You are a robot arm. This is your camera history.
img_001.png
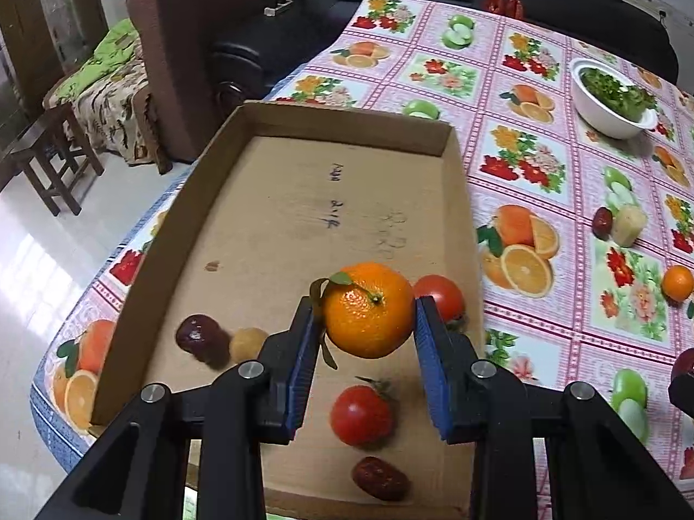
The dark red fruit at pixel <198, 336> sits 16.9 cm from the camera.
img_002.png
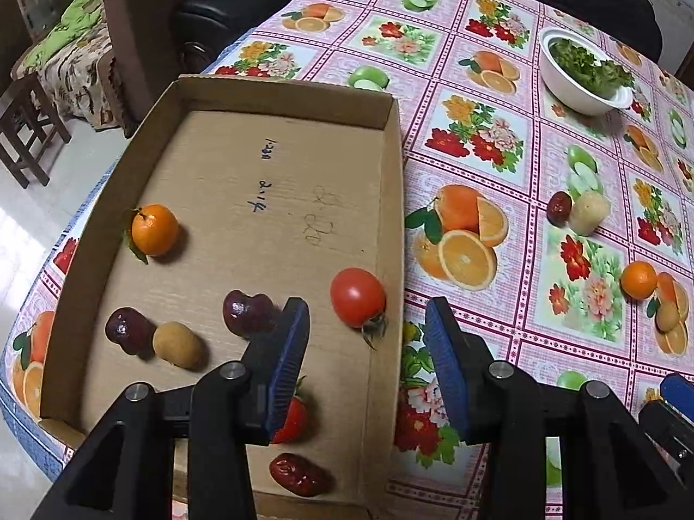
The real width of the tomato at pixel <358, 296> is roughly 3.1 cm.
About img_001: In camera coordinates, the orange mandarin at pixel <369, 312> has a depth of 10.5 cm.
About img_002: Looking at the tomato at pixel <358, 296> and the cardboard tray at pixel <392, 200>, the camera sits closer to the tomato.
